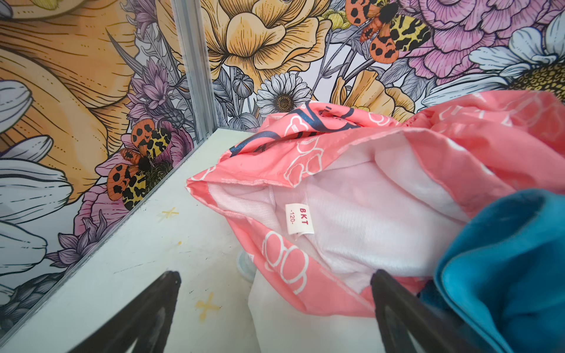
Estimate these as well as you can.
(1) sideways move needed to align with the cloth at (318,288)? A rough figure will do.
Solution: Roughly 0.03 m to the right.
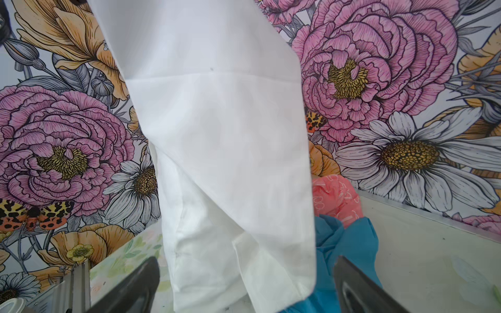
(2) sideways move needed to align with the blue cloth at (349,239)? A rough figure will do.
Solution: Roughly 0.21 m to the right.
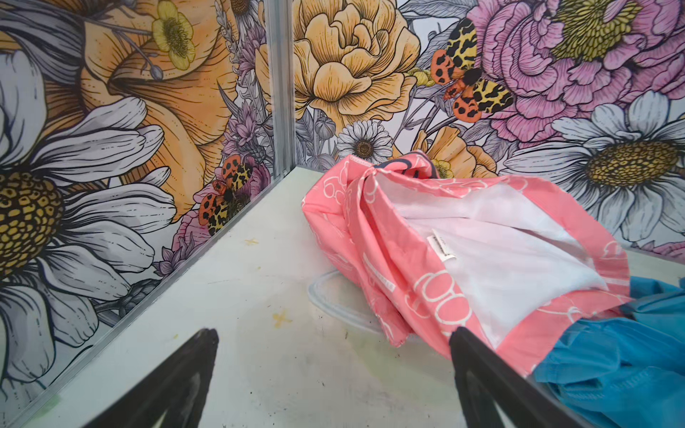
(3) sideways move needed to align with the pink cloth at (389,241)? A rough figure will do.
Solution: Roughly 0.05 m to the right.
